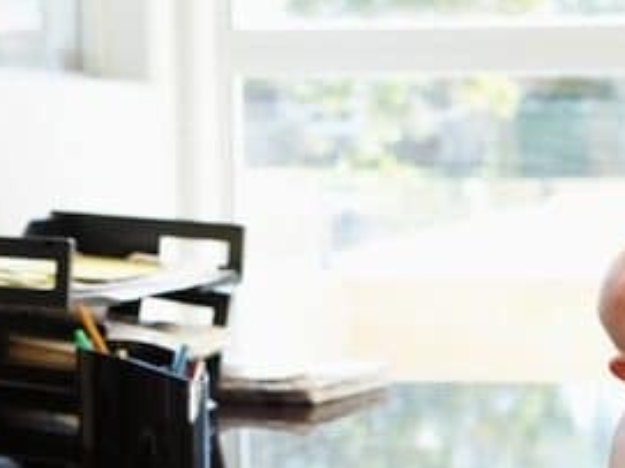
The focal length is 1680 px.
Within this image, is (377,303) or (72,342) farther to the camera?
(377,303)

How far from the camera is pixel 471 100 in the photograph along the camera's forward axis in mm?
3341

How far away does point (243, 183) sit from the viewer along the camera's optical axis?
3.49 meters

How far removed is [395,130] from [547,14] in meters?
0.38

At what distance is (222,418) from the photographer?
7.68 feet

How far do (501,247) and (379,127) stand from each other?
13.6 inches

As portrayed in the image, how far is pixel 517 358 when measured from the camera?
3.38 meters

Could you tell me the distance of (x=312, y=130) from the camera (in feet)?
11.3

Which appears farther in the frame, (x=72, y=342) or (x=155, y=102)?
(x=155, y=102)

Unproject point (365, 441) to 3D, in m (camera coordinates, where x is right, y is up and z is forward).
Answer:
(0.07, -0.27, 2.17)

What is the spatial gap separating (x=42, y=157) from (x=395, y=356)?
3.46 feet

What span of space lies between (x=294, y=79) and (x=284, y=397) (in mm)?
1144

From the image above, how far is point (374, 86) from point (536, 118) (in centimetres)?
33

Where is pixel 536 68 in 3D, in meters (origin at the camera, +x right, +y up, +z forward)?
(0.44, 0.33, 3.28)

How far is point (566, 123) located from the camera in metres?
3.29

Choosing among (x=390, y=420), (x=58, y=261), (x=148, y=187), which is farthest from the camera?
(x=148, y=187)

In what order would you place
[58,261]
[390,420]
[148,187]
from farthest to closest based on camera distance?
[148,187]
[390,420]
[58,261]

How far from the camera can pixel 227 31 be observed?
3.43m

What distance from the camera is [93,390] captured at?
6.00 ft

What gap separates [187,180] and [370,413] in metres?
1.13

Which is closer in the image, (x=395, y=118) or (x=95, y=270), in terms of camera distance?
(x=95, y=270)

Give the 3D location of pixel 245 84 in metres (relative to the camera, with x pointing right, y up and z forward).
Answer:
(-0.13, 0.31, 3.47)

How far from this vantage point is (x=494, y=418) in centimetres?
234
